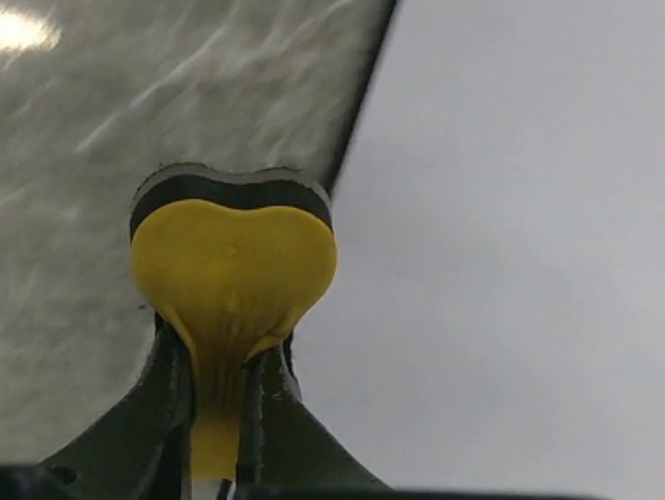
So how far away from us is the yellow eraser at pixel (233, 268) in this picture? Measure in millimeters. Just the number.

120

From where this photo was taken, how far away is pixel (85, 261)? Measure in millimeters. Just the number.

291

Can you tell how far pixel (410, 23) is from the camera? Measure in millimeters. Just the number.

304

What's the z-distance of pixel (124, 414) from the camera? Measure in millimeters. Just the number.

94

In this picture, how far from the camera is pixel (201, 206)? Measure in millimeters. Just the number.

117

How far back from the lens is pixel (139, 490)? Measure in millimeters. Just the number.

66

